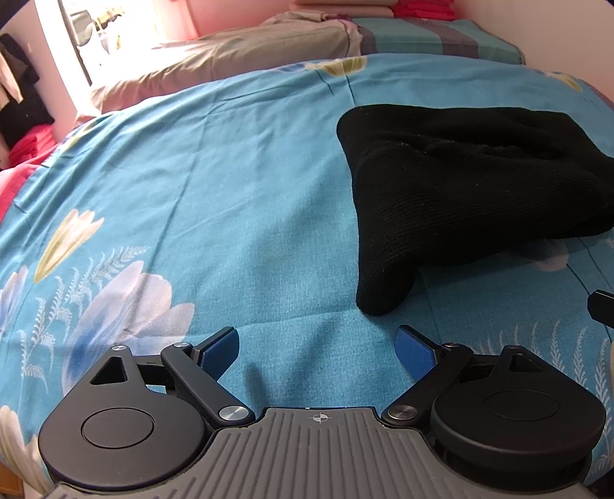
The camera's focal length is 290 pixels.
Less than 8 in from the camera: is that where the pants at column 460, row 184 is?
yep

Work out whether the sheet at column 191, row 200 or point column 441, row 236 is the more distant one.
sheet at column 191, row 200

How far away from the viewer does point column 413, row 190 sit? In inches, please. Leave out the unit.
5.9

